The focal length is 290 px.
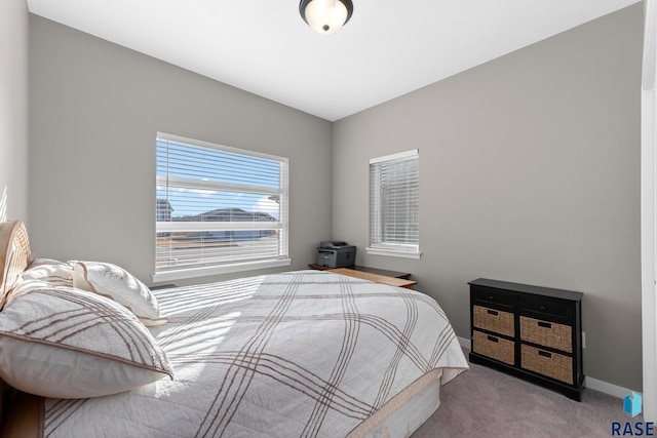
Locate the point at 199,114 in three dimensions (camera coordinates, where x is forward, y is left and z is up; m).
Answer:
(2.98, 1.33, 1.08)

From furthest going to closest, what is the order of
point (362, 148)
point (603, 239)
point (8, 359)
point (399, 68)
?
point (362, 148) → point (399, 68) → point (603, 239) → point (8, 359)

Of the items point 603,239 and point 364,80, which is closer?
point 603,239

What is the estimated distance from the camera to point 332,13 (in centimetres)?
183

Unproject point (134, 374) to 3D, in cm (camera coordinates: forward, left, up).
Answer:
(82, 55, -44)

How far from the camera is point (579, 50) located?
87.8 inches

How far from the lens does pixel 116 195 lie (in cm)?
251

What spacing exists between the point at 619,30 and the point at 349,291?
2.68 m

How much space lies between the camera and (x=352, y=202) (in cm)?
399

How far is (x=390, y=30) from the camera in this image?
227 cm

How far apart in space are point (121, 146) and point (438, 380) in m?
3.09

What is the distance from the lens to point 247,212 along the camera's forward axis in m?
3.47

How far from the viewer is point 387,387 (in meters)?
1.34

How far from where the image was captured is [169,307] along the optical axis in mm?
1668

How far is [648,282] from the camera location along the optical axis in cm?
180

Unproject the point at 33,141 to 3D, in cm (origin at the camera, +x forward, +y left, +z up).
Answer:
(216, 220, 58)

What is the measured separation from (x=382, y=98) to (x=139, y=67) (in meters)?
2.54

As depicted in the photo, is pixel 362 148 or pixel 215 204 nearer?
pixel 215 204

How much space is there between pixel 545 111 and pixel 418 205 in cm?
139

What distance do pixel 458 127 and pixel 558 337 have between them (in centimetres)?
200

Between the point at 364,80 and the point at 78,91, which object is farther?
the point at 364,80

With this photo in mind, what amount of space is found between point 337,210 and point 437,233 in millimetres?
1555

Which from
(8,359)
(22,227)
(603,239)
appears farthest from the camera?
(603,239)
